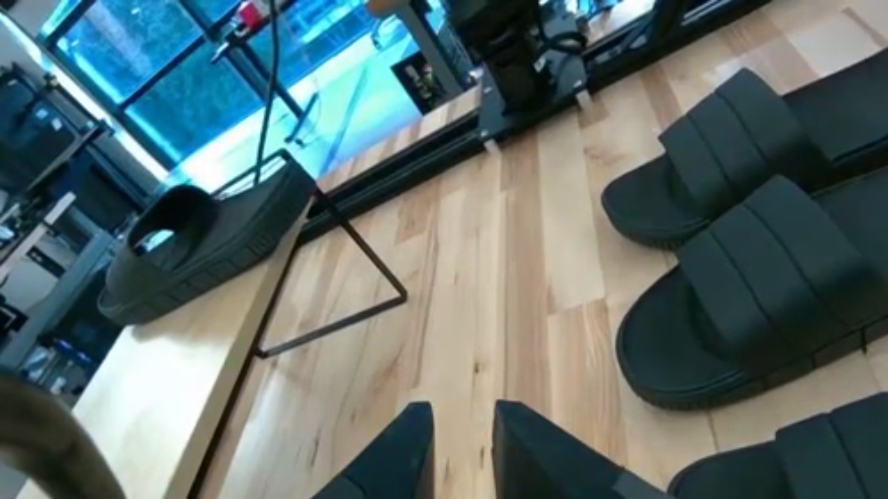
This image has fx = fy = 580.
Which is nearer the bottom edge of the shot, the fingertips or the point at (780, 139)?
The fingertips are nearer the bottom of the shot than the point at (780, 139).

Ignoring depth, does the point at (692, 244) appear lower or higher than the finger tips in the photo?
The point at (692, 244) is higher in the photo.

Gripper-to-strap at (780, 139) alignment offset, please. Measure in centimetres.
You'd go 19.9 centimeters right and 4.4 centimeters up.

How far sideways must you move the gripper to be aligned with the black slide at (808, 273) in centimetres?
My estimate is 16.9 centimeters right.

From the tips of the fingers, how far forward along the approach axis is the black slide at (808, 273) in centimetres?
That'd be 15.8 centimeters.

